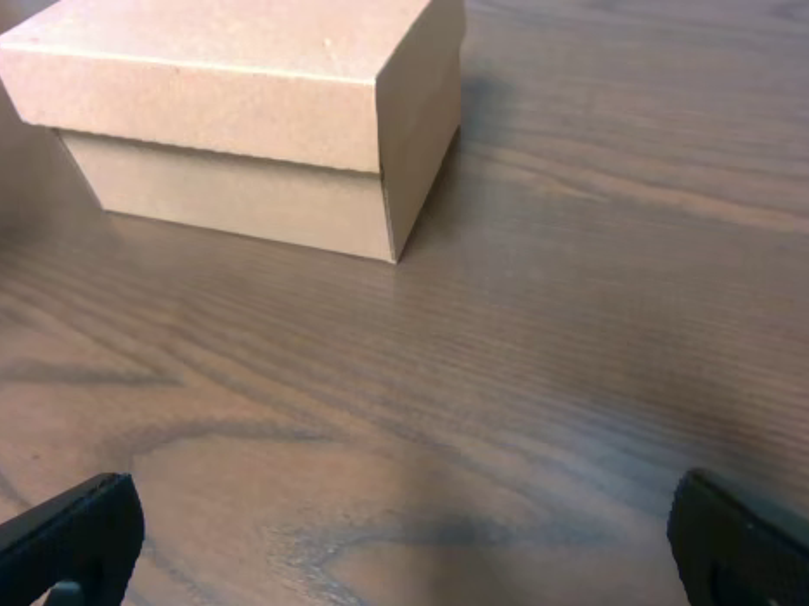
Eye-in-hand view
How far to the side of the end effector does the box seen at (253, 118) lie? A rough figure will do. Left 0.06 m
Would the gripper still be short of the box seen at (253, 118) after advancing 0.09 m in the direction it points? Yes
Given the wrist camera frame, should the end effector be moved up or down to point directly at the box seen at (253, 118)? Up
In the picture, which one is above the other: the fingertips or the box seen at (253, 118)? The box seen at (253, 118)
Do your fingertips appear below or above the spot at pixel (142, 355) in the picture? Below
